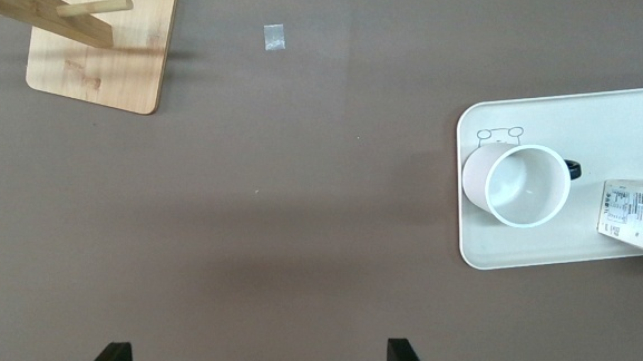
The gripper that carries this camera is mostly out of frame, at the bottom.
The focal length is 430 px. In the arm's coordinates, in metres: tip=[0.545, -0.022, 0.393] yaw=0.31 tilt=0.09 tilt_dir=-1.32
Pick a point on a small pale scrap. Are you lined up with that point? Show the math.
Small pale scrap: at (275, 37)
Where the gripper would land: (283, 180)
Offset right in the image ≈ -0.005 m
Offset up in the image ≈ 0.178 m
Image right, in the arm's axes = (cos(yaw), sin(yaw)) = (cos(0.31), sin(0.31)) = (0.952, 0.305)
Image up, in the arm's axes = (-sin(yaw), cos(yaw)) = (-0.305, 0.952)
Move = offset right × image right + offset up × image up = -0.005 × (0.952, 0.305) + 0.178 × (-0.305, 0.952) = (-0.059, 0.168) m
Target = tip + move = (0.545, -0.022) + (-0.059, 0.168) = (0.486, 0.146) m
Distance to move = √((-0.059)² + 0.168²) = 0.178 m
Lined up (within 0.02 m)? 0.178 ≥ 0.02, so no
